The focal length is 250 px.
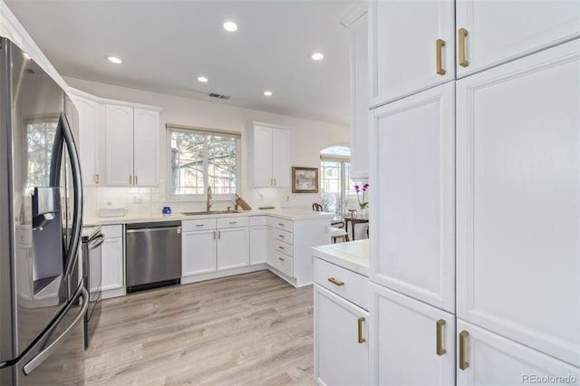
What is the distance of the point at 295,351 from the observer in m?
2.01

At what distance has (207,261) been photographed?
355cm

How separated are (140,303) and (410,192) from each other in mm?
3164

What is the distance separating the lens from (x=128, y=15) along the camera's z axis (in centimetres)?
211

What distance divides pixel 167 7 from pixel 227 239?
9.12 ft

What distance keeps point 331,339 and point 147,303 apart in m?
2.38

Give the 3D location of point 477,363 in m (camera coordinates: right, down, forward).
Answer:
(0.62, 0.57, 0.83)

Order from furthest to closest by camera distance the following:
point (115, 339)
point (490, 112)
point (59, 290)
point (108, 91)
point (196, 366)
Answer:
point (108, 91) > point (115, 339) > point (196, 366) > point (59, 290) > point (490, 112)

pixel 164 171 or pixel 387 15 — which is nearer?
pixel 387 15

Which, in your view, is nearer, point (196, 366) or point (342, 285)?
point (342, 285)

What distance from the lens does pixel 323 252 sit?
154 cm

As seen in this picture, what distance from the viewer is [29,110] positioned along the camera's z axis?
925 mm

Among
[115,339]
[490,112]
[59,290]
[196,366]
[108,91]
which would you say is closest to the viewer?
[490,112]

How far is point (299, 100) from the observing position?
4176mm

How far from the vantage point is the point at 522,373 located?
73 centimetres

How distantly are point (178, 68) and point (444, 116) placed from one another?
3120 mm

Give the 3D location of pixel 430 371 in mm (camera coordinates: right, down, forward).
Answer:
(542, 688, 958)

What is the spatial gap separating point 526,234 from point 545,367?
36 cm

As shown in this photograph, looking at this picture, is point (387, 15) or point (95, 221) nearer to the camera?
point (387, 15)

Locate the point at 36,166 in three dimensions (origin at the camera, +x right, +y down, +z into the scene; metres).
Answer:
(-0.97, -0.10, 0.95)

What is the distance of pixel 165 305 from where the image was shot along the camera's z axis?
9.25 ft

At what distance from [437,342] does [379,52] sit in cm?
124

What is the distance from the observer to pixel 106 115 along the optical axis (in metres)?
3.21
